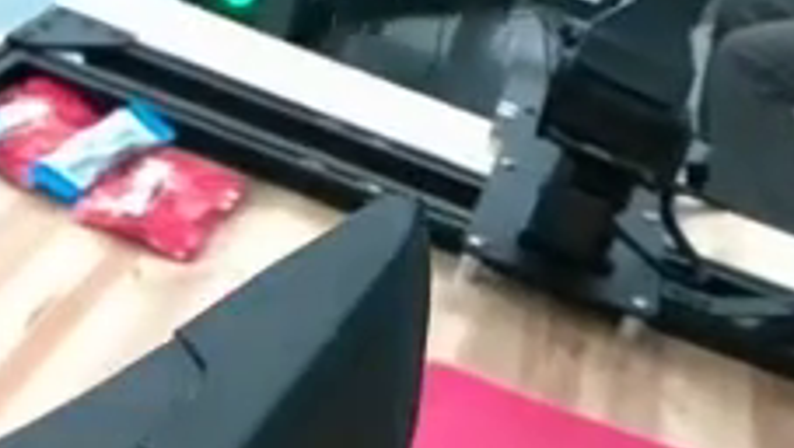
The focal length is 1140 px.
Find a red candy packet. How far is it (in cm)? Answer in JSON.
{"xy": [166, 194], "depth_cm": 65.8}
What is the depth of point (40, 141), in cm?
65.7
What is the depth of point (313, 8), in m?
2.018
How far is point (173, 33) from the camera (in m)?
0.820
